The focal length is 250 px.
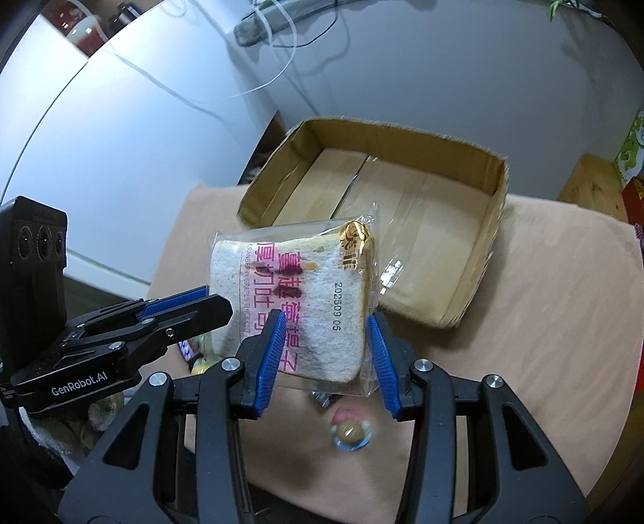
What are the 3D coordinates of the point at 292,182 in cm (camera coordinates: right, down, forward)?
(-4.3, -9.8, 32.8)

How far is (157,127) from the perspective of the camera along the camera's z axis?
1.243 feet

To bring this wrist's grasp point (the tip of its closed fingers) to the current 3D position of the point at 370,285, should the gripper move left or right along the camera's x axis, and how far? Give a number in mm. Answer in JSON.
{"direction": "right", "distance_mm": 21}

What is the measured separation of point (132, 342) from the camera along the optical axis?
0.277ft

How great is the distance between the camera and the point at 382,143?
0.875 feet

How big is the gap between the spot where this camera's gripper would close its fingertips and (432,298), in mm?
136

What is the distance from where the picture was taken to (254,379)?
0.07m

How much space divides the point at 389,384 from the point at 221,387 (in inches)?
2.19

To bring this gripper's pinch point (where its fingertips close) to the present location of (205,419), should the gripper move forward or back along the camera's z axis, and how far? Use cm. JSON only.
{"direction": "back", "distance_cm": 7.9}

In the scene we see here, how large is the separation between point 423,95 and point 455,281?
527 mm

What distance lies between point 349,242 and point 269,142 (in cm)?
82.2

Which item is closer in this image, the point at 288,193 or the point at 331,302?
the point at 331,302

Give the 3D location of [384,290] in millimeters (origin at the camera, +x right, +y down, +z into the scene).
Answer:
(61, 36, 240)

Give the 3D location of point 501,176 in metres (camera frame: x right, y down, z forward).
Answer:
(0.172, -0.076, 0.186)

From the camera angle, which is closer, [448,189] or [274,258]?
[274,258]

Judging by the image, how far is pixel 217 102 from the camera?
0.49 meters

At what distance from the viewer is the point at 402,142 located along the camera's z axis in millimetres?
246

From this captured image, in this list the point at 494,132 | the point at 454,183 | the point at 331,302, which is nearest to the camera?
the point at 331,302

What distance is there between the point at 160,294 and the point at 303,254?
0.41 meters

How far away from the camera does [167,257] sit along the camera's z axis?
42.4cm

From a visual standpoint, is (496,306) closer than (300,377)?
No

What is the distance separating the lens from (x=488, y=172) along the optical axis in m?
0.20

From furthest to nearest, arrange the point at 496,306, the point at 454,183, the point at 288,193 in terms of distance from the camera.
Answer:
the point at 288,193
the point at 454,183
the point at 496,306

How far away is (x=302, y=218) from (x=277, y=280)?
0.610 feet

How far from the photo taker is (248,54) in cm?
48.9

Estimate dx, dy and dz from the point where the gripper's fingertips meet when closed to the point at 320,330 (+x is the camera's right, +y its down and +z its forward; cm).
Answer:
(-0.3, 0.1, -0.9)

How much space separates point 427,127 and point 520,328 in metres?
0.61
